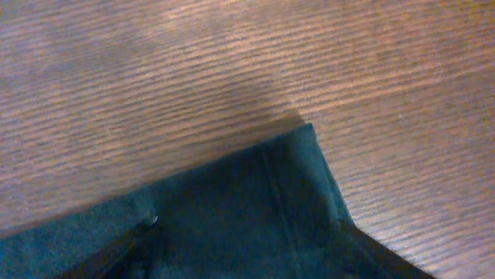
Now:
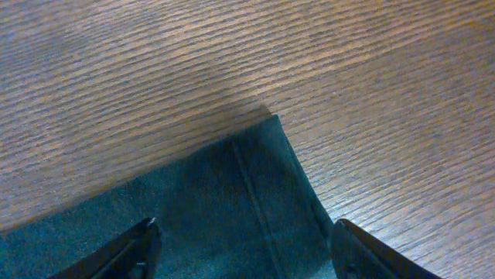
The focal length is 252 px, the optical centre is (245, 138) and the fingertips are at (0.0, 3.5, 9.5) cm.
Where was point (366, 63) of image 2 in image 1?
[437, 85]
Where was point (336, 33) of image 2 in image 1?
[405, 53]
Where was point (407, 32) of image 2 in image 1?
[485, 55]
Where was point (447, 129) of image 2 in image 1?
out of view
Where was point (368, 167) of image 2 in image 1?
[435, 199]
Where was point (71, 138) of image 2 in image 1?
[131, 139]
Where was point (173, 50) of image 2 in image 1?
[237, 60]
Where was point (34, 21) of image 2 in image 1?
[110, 26]
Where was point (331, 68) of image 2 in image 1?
[398, 89]
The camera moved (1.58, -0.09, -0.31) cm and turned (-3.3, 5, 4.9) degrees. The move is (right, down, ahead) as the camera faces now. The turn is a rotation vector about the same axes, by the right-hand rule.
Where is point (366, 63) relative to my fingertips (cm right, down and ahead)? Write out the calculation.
Same point in image 1: (437, 85)
Lens distortion: small
Corrected for the turn = (437, 85) rotated by (3.3, -5, -4.9) degrees = (401, 59)
Parallax in x = 401 − 366 = 35 px
Pixels from centre = 401 − 245 = 156 px
Depth = (focal length × move right − pixels from centre × move ahead) ÷ parallax = (252 × 1.58 − 156 × (-0.31)) ÷ 35 = (398.16 − (-48.36)) ÷ 35 = 446.52 ÷ 35 = 12.8 cm
Right of the camera = (x − centre x) × depth ÷ focal length = (366 − 245) × 12.8 ÷ 252 = 6.1 cm
Down from the camera = (y − centre y) × depth ÷ focal length = (63 − 138) × 12.8 ÷ 252 = -3.8 cm
From the fingertips = (right, down, depth) − fingertips = (6.1, -3.8, 12.8) − (0.0, 3.5, 9.5) = (6.1, -7.3, 3.3) cm
Would closing now pinch that exact spot? no
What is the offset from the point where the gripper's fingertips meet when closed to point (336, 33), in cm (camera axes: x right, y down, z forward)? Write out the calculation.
Same point in image 1: (405, 53)
Lens distortion: small
Corrected for the turn = (405, 53) rotated by (3.3, -5, -4.9) degrees = (371, 29)
Parallax in x = 371 − 336 = 35 px
Pixels from centre = 371 − 245 = 126 px
Depth = (focal length × move right − pixels from centre × move ahead) ÷ parallax = (252 × 1.58 − 126 × (-0.31)) ÷ 35 = (398.16 − (-39.06)) ÷ 35 = 437.22 ÷ 35 = 12.5 cm
Right of the camera = (x − centre x) × depth ÷ focal length = (336 − 245) × 12.5 ÷ 252 = 4.5 cm
Down from the camera = (y − centre y) × depth ÷ focal length = (33 − 138) × 12.5 ÷ 252 = -5.2 cm
From the fingertips = (right, down, depth) − fingertips = (4.5, -5.2, 12.5) − (0.0, 3.5, 9.5) = (4.5, -8.7, 3.0) cm
Would closing now pinch that exact spot? no
